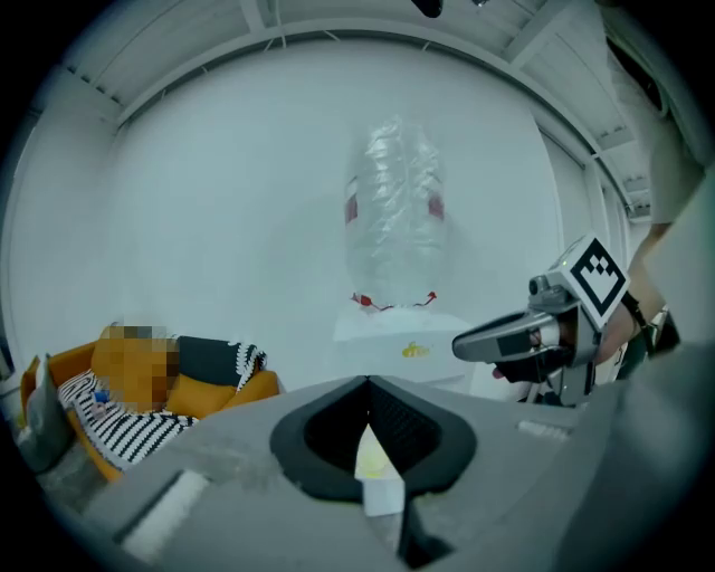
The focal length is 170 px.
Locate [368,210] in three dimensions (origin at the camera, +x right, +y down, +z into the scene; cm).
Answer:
(1.7, -15.4, 31.8)

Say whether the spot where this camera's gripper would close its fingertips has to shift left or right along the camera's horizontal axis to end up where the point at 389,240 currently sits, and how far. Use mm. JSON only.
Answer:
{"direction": "right", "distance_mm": 49}

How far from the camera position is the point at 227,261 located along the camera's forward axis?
23.96 inches

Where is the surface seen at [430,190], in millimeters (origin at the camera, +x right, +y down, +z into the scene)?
(150, -206, 312)

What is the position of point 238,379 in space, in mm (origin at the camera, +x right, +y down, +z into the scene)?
(-497, 376, 555)

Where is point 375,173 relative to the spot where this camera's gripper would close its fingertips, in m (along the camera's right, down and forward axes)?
(0.025, -0.286, 0.194)

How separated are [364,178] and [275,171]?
1.774ft

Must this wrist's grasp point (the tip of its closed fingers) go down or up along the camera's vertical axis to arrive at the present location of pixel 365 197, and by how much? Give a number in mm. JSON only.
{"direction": "up", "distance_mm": 236}

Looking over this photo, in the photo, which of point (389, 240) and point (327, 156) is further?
point (327, 156)

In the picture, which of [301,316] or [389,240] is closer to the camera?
[389,240]

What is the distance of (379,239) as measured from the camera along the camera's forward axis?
31.8 cm

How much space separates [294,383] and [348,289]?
483mm

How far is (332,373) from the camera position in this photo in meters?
0.664

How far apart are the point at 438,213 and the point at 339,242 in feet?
1.306

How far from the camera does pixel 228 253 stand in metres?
0.606

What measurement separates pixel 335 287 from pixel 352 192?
15.01 inches

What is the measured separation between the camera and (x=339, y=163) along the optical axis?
24.04 inches

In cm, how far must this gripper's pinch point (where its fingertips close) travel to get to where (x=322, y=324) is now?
57.1

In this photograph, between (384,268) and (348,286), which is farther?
(348,286)

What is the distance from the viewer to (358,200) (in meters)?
0.322

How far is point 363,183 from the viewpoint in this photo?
0.313m

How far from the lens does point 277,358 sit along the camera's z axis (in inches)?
25.62

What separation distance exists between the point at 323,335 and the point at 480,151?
49.05 inches

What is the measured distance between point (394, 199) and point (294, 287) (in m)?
0.495

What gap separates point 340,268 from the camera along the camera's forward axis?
0.640 metres
